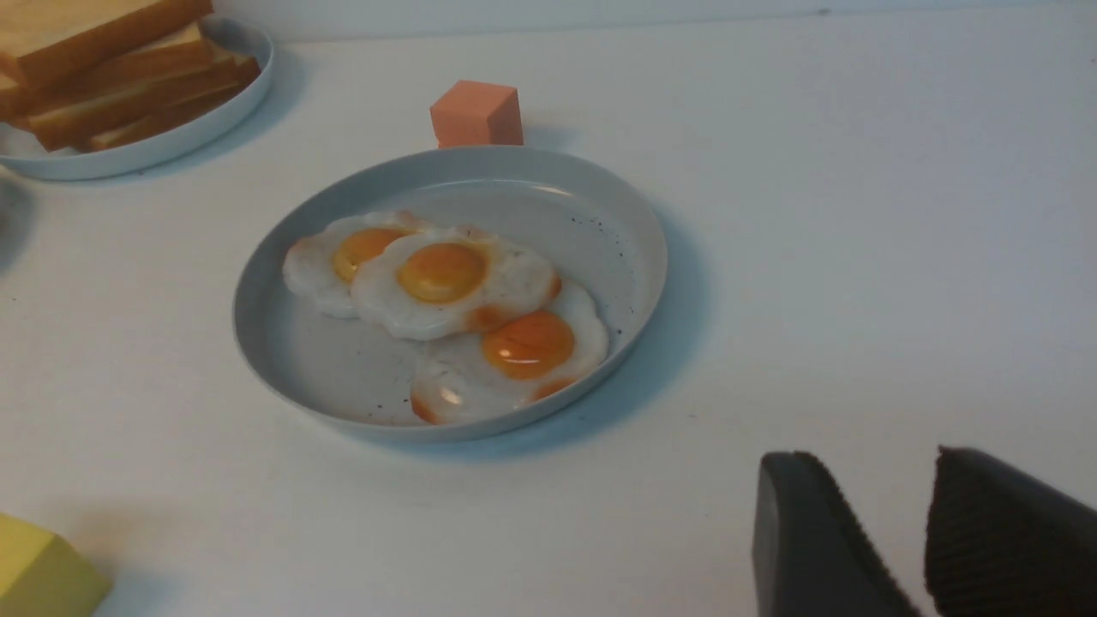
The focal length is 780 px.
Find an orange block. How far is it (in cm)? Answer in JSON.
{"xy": [477, 113], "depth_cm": 39.6}
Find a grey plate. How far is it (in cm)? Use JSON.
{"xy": [557, 215], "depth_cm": 38.0}
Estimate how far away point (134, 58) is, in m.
0.45
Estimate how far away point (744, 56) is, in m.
0.49
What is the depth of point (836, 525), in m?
0.09
